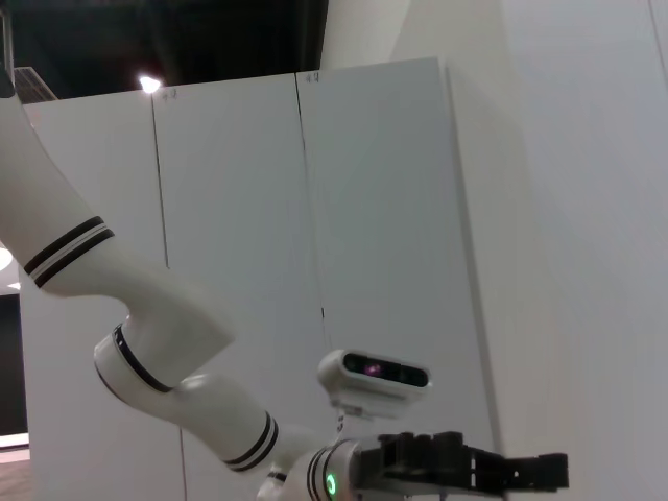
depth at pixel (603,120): 0.9 m.
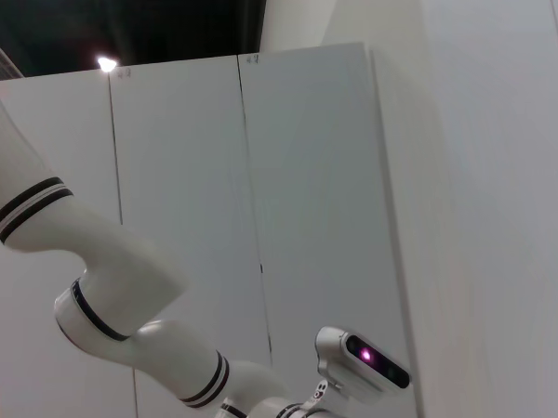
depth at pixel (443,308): 1.2 m.
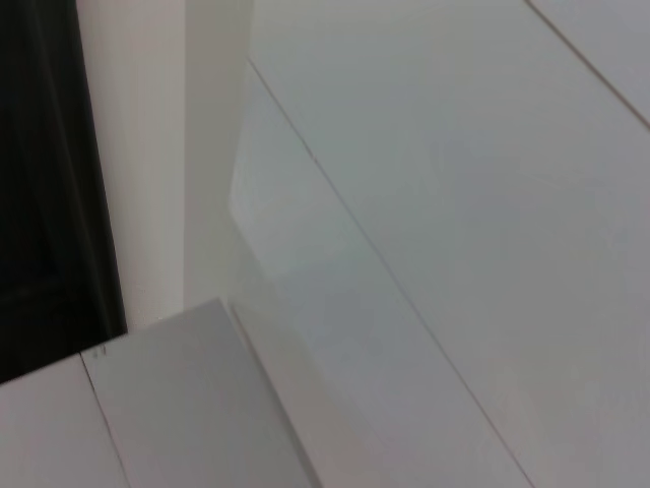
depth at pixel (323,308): 1.0 m.
